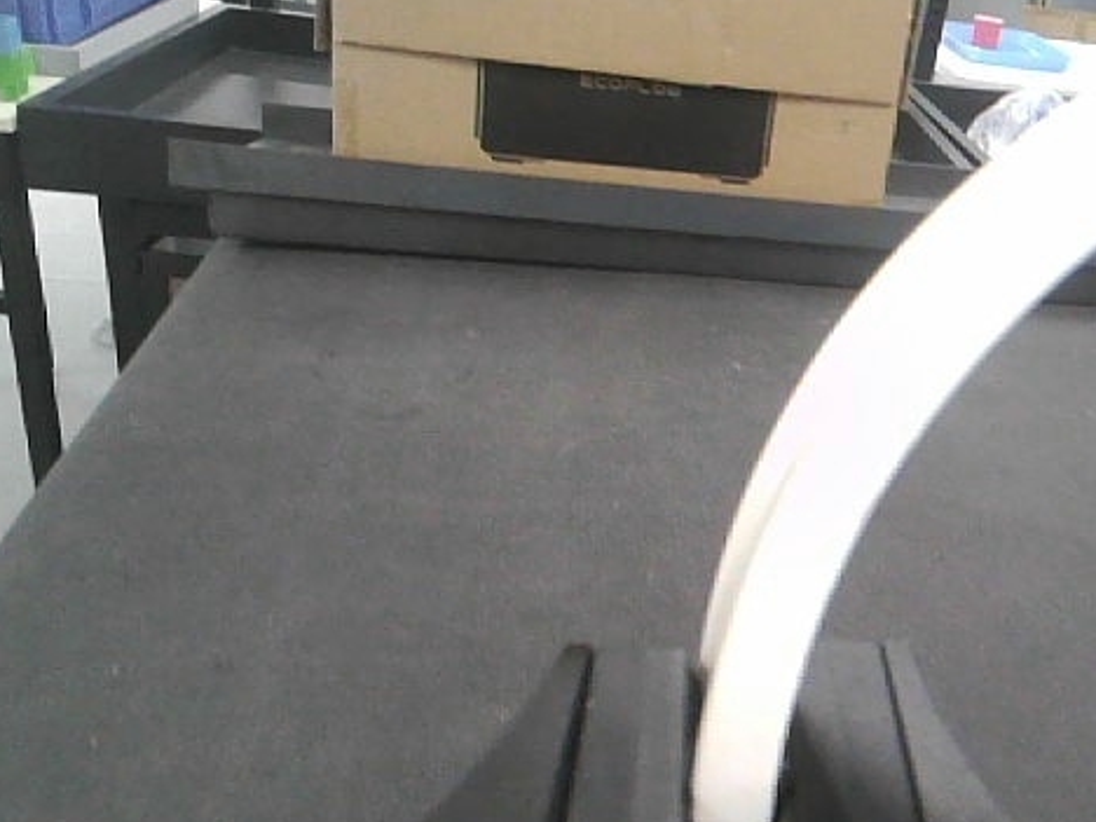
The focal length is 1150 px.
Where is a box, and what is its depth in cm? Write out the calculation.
Pixel: (612, 33)
Endpoints: (330, 10), (905, 70)
Size in the image = sqrt((905 - 330)^2 + (70 - 10)^2) = 578 px
True size ≈ 44.8 cm
Depth = focal length * true size / size in the image = 1150 * 44.8 / 578 = 89.1 cm
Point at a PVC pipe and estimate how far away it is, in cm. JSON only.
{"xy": [893, 350], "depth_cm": 9.1}
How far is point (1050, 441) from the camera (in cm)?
81.1
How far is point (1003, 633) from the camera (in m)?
0.614
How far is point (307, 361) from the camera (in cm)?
77.4
